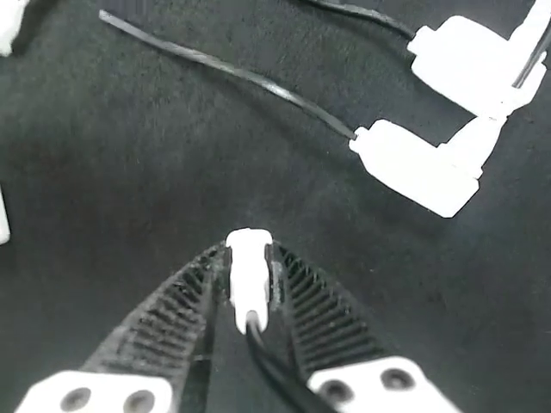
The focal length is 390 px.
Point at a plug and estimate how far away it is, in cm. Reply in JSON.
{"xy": [248, 289], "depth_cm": 12.0}
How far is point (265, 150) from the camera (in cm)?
19.1
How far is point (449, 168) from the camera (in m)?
0.175
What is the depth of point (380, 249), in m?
0.198
